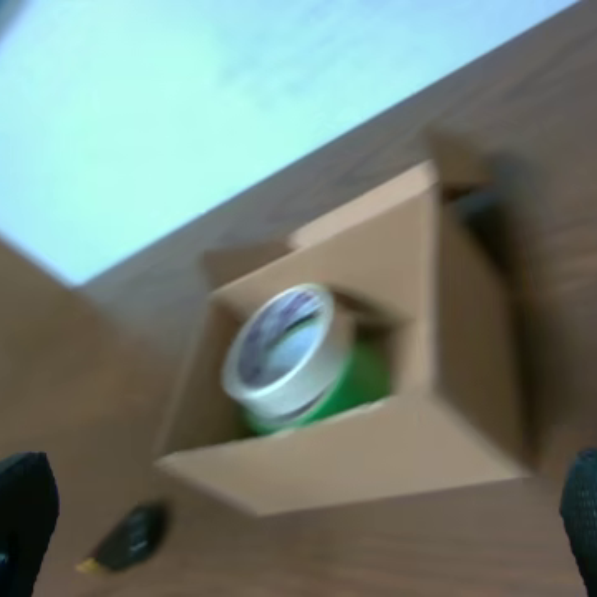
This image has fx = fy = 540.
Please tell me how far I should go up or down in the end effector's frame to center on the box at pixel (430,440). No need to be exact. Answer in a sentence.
Go 96 mm down.
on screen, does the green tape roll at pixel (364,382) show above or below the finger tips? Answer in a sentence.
In the image, the green tape roll at pixel (364,382) is above the finger tips.
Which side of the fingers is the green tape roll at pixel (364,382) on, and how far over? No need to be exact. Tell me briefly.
Close to 36 mm right.
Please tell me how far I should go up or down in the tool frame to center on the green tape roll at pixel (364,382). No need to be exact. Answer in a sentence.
Shift 124 mm down.
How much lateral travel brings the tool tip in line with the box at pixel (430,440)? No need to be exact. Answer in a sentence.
It's 58 mm right.
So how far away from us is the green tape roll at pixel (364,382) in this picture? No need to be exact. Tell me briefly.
348 mm, roughly.
